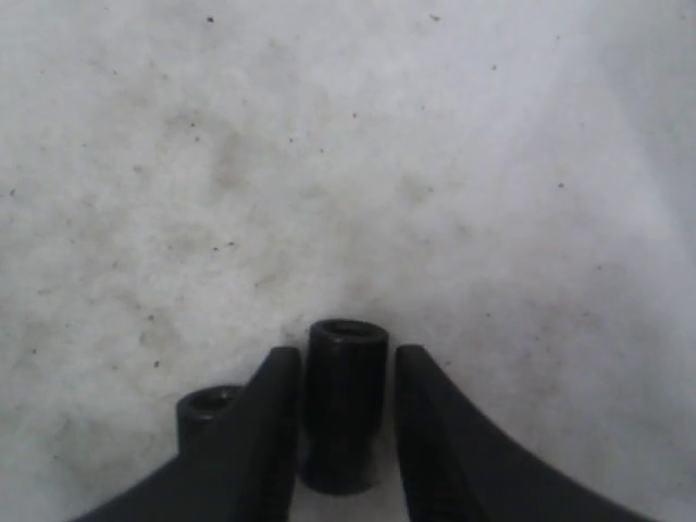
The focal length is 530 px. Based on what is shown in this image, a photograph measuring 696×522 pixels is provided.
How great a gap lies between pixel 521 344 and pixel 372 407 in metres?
0.04

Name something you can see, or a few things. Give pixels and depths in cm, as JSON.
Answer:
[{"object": "black sleeve", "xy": [346, 419], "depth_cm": 11.0}]

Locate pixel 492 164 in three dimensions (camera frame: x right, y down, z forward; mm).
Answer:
(33, -16, 124)

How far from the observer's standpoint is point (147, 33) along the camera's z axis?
0.390ft

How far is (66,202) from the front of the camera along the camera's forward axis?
0.396 ft

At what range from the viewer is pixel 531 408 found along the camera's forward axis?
0.13m

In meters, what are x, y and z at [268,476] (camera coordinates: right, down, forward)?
(-0.011, 0.034, 0.076)

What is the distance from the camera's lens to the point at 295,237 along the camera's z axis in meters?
0.12

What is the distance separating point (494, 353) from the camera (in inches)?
5.00

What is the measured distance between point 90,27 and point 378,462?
0.12 metres

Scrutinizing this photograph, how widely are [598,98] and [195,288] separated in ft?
0.34

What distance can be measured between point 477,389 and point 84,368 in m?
0.09

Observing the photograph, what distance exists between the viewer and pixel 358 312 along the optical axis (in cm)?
12.5

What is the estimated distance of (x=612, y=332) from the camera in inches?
5.04

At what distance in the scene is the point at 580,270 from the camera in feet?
0.41

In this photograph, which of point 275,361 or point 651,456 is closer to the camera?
point 275,361
